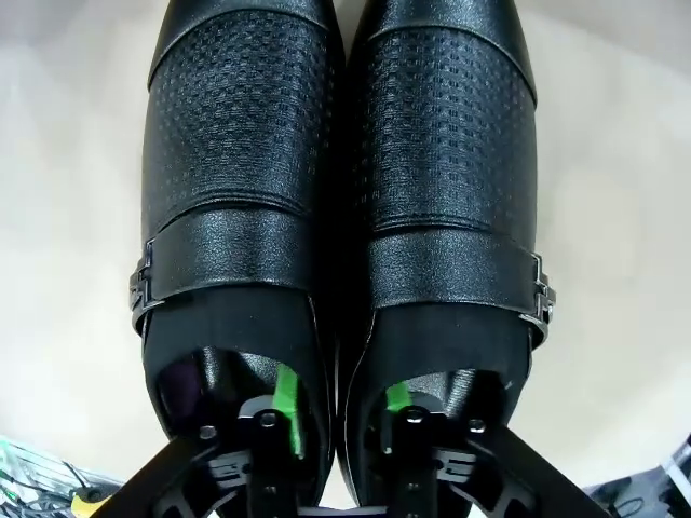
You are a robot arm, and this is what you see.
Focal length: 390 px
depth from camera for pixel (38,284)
Approx. 0.195 metres

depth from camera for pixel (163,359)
Approx. 0.106 metres

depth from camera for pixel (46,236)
Approx. 0.185 metres

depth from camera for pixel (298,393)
Approx. 0.102 metres

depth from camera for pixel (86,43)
Approx. 0.151 metres

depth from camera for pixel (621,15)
Approx. 0.148 metres

